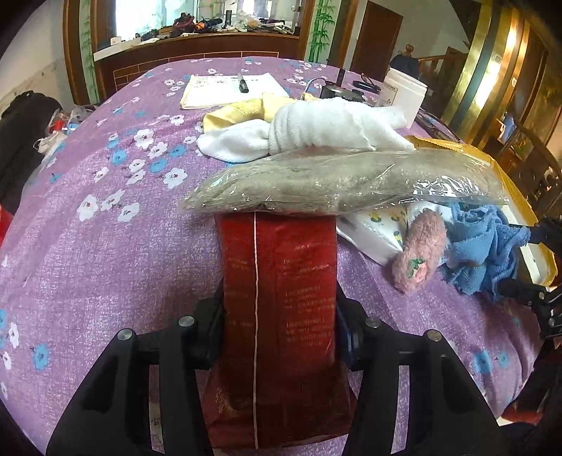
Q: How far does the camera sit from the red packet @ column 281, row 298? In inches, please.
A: 3.7 inches
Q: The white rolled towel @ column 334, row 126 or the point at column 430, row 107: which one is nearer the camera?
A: the white rolled towel @ column 334, row 126
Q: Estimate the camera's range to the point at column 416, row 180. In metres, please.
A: 0.092 metres
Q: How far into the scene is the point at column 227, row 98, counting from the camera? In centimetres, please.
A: 29.6 centimetres
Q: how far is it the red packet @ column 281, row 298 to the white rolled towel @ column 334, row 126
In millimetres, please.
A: 116 millimetres
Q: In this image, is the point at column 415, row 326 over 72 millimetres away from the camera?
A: yes
